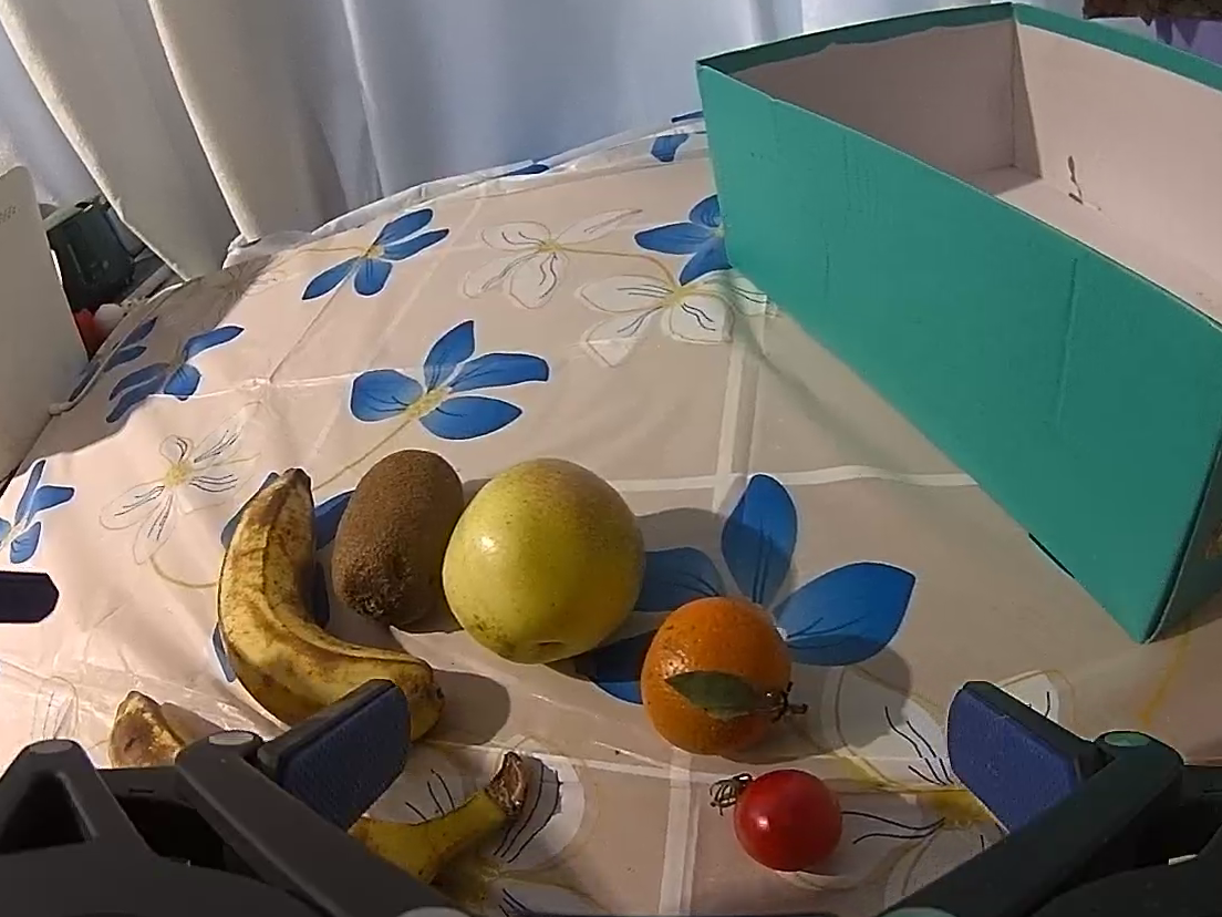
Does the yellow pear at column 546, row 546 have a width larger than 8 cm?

No

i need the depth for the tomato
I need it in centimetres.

18.8 cm

